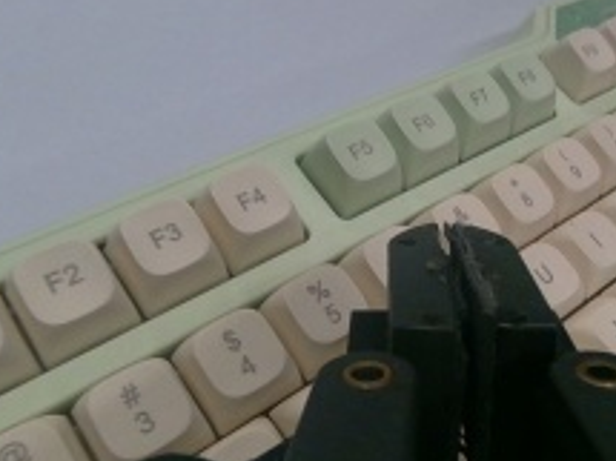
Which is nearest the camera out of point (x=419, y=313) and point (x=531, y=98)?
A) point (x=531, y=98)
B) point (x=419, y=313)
B)
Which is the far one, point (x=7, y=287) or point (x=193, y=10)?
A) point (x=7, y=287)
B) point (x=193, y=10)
B)
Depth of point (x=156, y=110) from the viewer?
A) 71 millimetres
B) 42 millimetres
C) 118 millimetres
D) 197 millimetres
D)
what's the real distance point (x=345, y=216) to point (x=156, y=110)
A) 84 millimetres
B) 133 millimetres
A)
